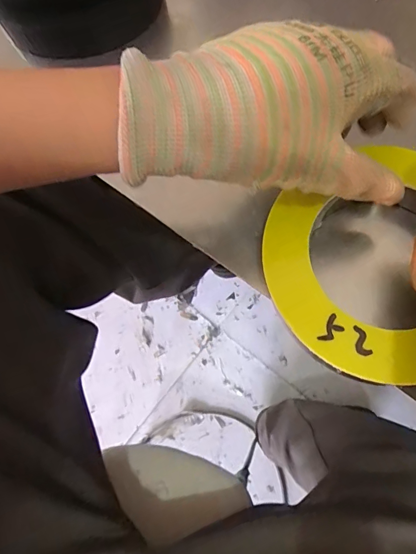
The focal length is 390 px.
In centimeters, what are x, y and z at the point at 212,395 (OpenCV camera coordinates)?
(2.3, 26.0, 93.3)

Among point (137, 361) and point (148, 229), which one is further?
point (137, 361)

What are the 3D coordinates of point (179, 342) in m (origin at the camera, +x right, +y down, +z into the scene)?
(-0.055, 0.147, 0.985)

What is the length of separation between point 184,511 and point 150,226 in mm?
309

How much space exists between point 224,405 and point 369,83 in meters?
0.85

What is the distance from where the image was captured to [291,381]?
2.949 feet

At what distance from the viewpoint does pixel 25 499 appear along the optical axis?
0.33 meters

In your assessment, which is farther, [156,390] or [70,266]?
[156,390]

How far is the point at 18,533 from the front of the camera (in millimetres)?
327

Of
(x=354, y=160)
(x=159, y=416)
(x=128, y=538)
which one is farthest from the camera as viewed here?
(x=159, y=416)

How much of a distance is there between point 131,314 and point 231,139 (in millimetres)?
890

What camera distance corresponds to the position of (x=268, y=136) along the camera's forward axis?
0.15 metres

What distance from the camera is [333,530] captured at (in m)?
0.37

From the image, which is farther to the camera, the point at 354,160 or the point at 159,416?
the point at 159,416

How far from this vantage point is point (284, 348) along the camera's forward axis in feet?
3.01

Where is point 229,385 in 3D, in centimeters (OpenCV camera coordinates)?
(6.0, 23.9, 93.3)

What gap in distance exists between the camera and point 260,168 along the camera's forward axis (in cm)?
16.2

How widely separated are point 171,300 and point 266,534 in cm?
67.4

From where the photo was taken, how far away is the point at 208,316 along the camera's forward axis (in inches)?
39.04

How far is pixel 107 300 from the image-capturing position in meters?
1.02

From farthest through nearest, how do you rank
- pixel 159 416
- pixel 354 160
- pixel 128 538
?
pixel 159 416 → pixel 128 538 → pixel 354 160

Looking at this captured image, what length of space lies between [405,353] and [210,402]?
0.78 metres

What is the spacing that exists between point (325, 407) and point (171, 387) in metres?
0.39
